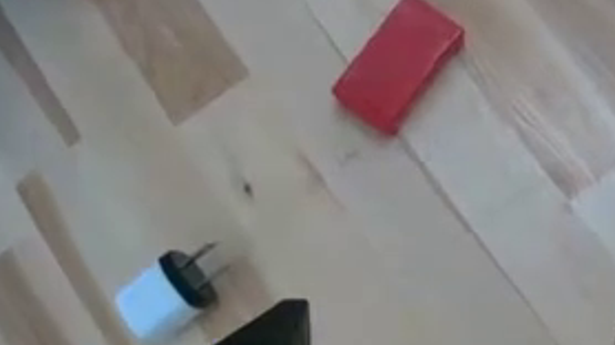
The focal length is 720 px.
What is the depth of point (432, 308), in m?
0.336
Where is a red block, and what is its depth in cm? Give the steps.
Pixel: (414, 40)
Edge pixels: (358, 118), (438, 12)
Span in the image = sqrt((438 - 358)^2 + (118 - 12)^2) = 133 px
Actual span ≈ 6.3 cm
Distance = focal length * actual span / span in the image = 720 * 6.3 / 133 = 34.1 cm
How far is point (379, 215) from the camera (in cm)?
34.6
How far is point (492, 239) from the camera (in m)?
0.338
